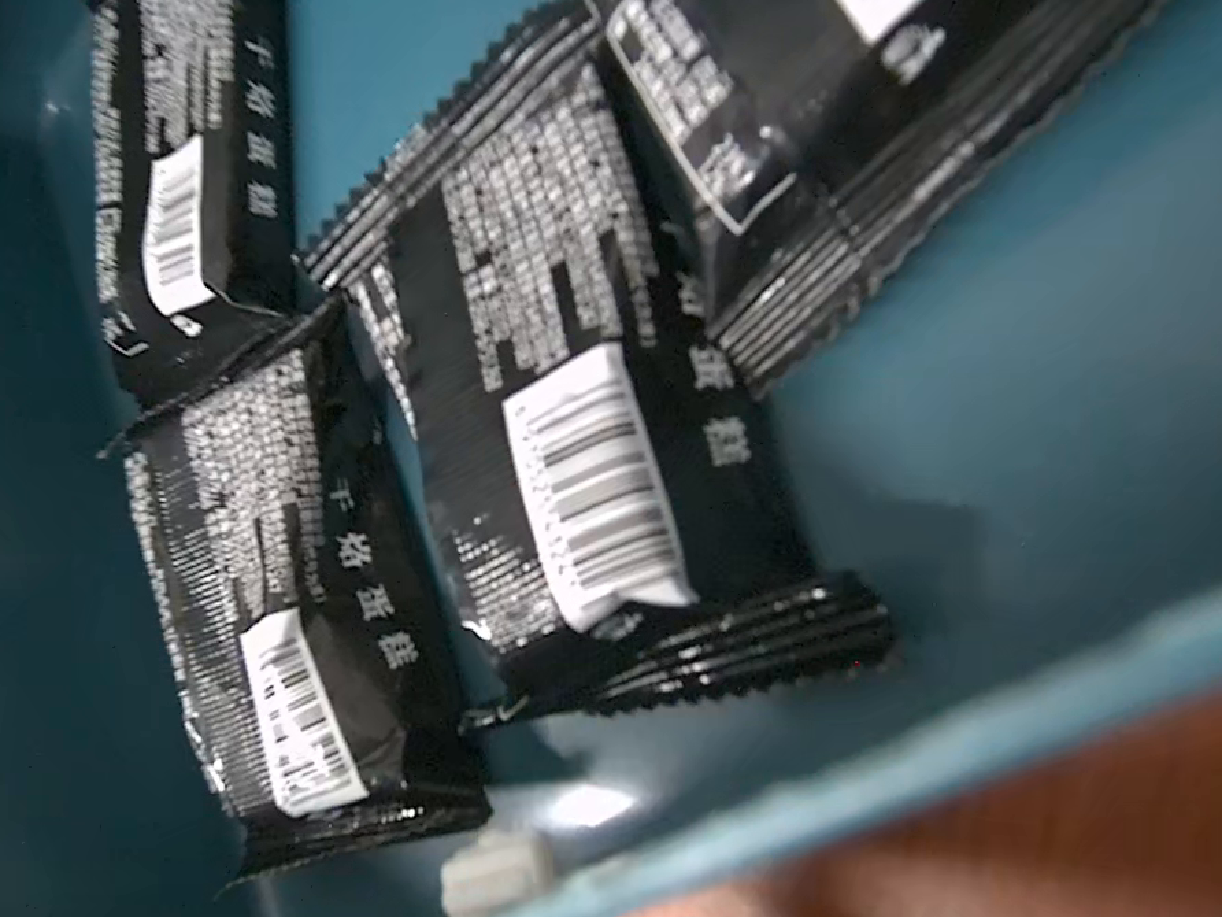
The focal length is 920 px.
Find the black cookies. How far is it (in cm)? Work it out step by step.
Position in the image: (574, 432)
Edges: (422, 124), (702, 695)
Size in pixels = sqrt((702 - 422)**2 + (695 - 124)**2) = 636 px
Physical size ~ 7.2 cm
Depth = focal length * physical size / size in pixels = 920 * 7.2 / 636 = 10.4 cm
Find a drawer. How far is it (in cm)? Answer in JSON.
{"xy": [1091, 402], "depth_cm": 8.0}
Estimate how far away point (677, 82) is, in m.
0.088
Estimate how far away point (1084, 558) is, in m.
0.081
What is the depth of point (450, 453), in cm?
10.8
